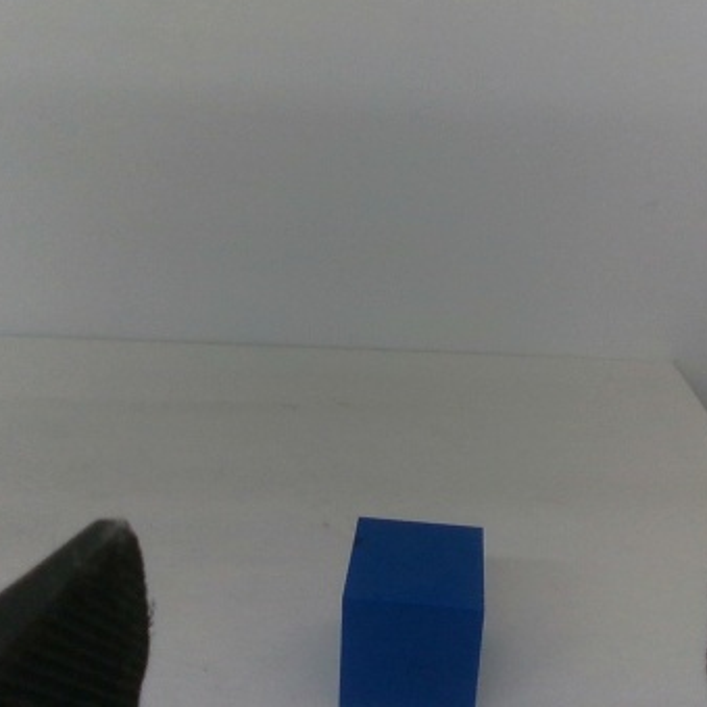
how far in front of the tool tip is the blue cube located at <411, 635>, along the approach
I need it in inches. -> 6.8 in.
